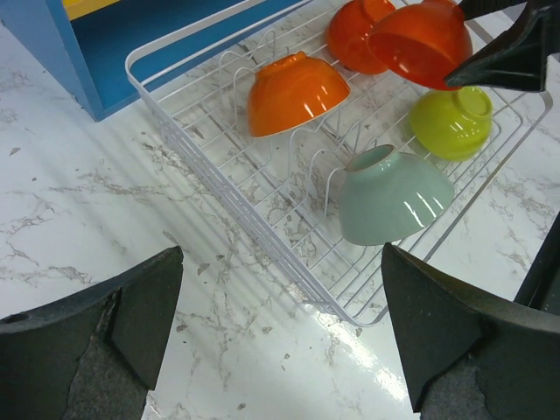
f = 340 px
which closer to fingertip, the red-orange bowl near (423, 39) or the pale mint bowl near (395, 192)
The pale mint bowl.
how far in front of the tool tip is the orange bowl near (300, 87), along the approach
Use cm. No need to be exact. Write numbers in words.
Twenty-two centimetres.
Which side would I find the orange bowl near (300, 87) on relative to my fingers, left or right?
Right.
